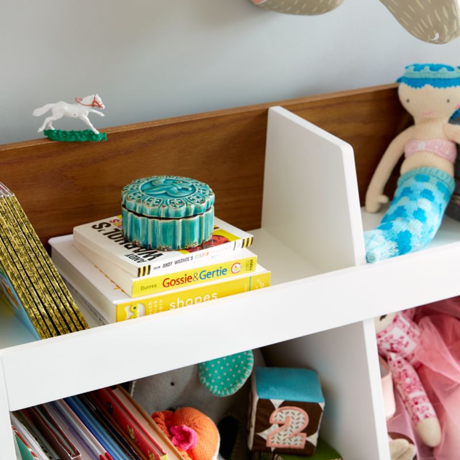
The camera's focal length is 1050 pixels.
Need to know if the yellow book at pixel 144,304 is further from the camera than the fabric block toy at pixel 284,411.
no
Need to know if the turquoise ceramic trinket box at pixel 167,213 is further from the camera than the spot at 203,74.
no
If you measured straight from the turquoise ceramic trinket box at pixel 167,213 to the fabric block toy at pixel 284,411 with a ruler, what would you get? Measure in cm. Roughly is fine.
approximately 30 centimeters
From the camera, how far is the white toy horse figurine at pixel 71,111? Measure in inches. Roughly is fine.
approximately 46 inches
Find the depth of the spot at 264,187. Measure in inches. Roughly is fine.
approximately 52 inches
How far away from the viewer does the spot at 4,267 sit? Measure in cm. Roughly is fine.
approximately 105 centimeters
